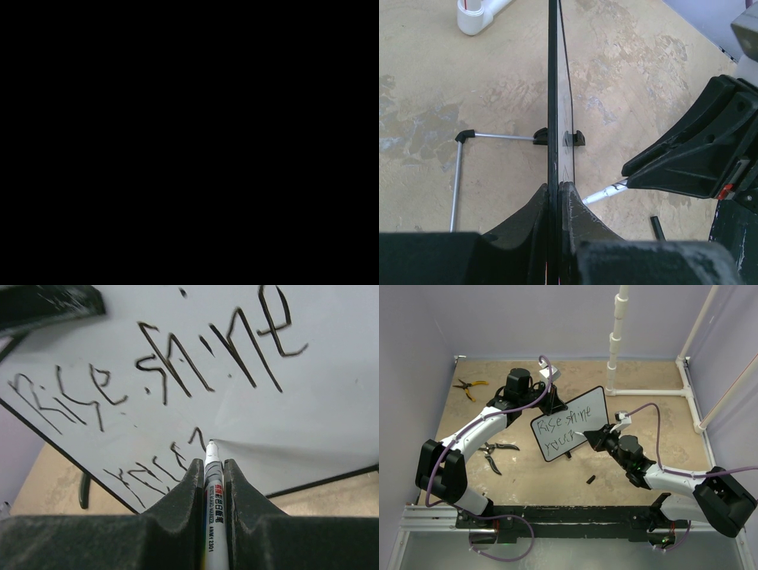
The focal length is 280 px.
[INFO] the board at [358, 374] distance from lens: 6 inches
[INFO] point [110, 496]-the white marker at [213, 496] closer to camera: The white marker at [213, 496]
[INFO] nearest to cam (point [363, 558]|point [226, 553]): Point [363, 558]
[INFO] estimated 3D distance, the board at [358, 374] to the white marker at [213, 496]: 4 inches
